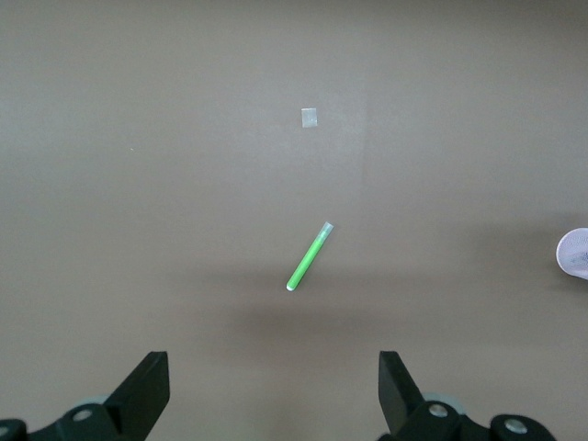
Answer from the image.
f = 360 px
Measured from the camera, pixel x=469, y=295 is 60.0 cm away.
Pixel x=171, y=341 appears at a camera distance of 62.9 cm.
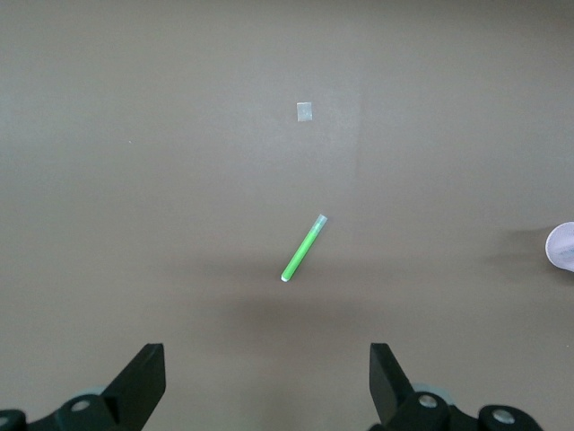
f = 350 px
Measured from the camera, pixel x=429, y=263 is 59.6 cm away.
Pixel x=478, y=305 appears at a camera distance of 60.1 cm.
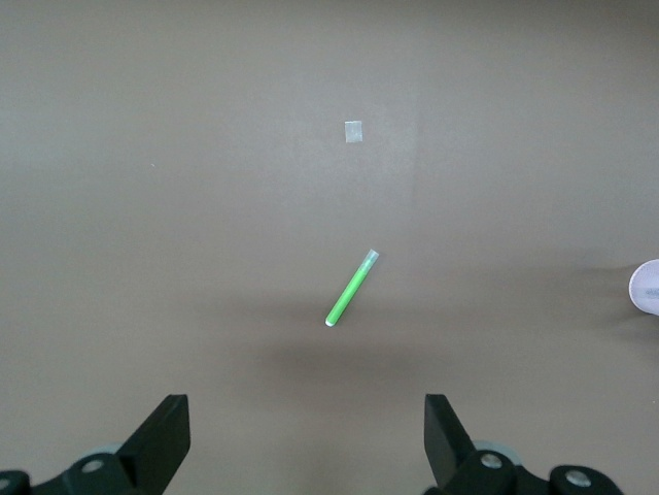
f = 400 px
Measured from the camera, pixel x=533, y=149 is 57.0 cm away.
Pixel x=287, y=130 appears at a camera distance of 58.0 cm.
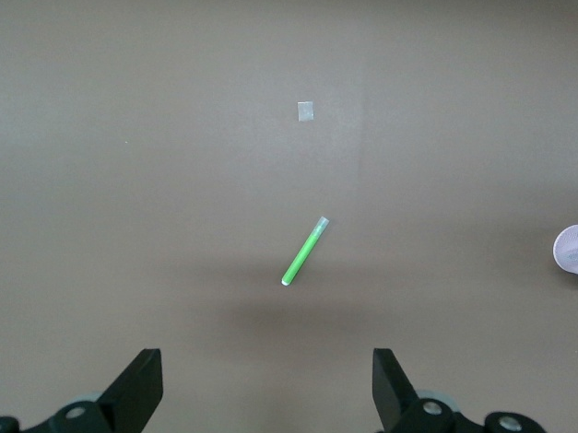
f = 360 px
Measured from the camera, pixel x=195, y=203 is 60.1 cm away.
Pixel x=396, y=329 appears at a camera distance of 60.7 cm.
